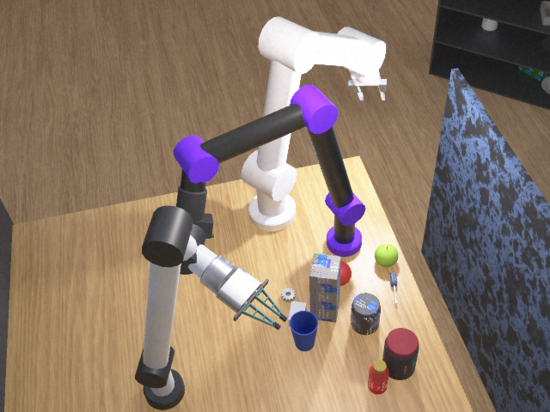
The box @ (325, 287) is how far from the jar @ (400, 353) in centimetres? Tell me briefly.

Straight-line distance, the jar @ (400, 353) to the box @ (325, 287): 24 cm.

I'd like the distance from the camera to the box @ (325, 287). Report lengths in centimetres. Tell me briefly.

Looking through the camera, the box @ (325, 287) is about 171 cm away.

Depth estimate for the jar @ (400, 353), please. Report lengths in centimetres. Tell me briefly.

Along the camera's viewing axis, the jar @ (400, 353) is 162 cm out.

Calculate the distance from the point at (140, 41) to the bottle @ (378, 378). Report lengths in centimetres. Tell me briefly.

The straight-line distance between the point at (140, 41) and the bottle @ (378, 378) is 273 cm.

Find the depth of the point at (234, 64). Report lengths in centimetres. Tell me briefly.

The point at (234, 64) sits 362 cm from the camera.

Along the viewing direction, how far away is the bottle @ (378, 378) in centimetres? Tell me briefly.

Measured from the camera, the bottle @ (378, 378) is 163 cm away.

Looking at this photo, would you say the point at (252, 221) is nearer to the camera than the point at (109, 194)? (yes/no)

Yes

